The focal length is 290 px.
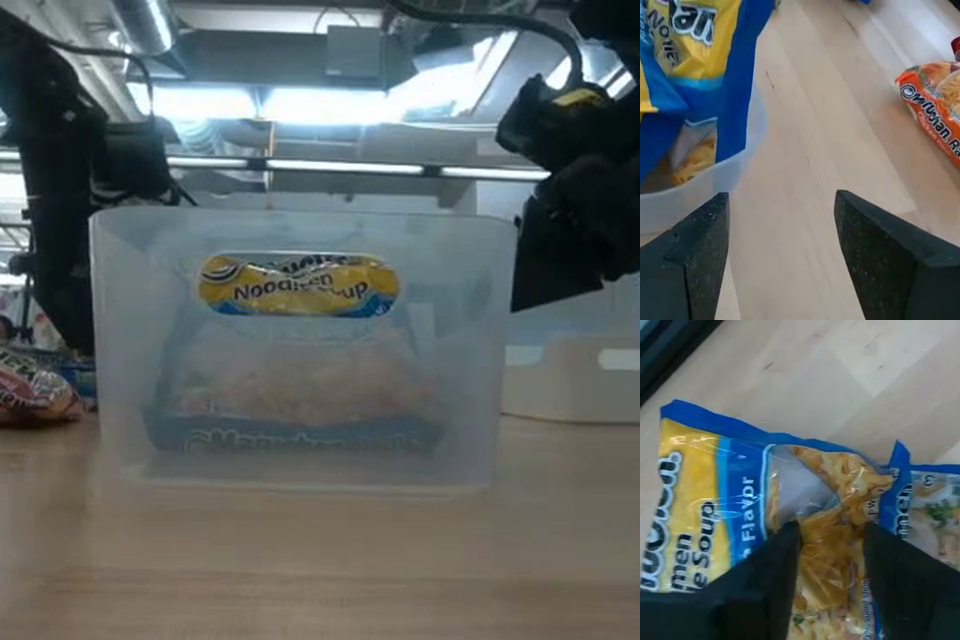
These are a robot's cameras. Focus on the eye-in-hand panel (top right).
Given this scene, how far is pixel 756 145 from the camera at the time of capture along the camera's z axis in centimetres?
20.2

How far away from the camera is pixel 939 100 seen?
0.833 feet

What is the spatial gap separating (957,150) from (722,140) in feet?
0.627

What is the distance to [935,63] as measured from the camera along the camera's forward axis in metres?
0.266

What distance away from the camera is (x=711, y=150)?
125 millimetres

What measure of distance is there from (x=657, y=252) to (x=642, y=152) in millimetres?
65

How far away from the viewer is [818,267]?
173mm

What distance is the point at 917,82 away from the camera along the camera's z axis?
0.266m

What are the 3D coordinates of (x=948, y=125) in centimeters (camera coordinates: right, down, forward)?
(11.3, -2.6, 24.4)

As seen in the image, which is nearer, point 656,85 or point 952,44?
point 656,85

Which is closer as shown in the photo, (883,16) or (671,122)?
(671,122)

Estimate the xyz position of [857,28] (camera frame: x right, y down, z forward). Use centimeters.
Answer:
(6.4, -15.1, 34.5)

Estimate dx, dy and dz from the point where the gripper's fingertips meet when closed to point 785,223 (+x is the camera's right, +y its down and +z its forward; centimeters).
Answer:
(-0.3, 2.1, 7.3)

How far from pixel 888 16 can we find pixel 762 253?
1.116 ft

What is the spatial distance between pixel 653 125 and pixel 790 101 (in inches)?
6.03

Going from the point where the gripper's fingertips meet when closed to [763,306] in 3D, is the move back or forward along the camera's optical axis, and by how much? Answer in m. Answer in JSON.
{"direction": "forward", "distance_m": 0.042}

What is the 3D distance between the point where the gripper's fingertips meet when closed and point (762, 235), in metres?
0.071

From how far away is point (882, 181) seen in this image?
22.4 cm

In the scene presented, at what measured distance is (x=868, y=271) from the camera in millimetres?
86

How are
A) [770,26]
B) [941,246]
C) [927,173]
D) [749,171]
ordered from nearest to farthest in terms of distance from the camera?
[941,246] → [749,171] → [927,173] → [770,26]

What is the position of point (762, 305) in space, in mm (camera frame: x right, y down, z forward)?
(-20, 77, 152)

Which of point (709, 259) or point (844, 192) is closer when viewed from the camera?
point (709, 259)

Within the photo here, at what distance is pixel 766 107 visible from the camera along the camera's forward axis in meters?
0.235

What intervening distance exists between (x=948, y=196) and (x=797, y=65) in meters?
0.167

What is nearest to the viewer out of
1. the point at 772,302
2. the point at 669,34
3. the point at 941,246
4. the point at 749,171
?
the point at 941,246

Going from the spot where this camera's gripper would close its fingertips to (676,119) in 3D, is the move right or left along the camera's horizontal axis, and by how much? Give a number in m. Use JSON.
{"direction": "left", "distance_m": 0.041}

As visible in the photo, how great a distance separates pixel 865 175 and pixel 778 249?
0.294 ft
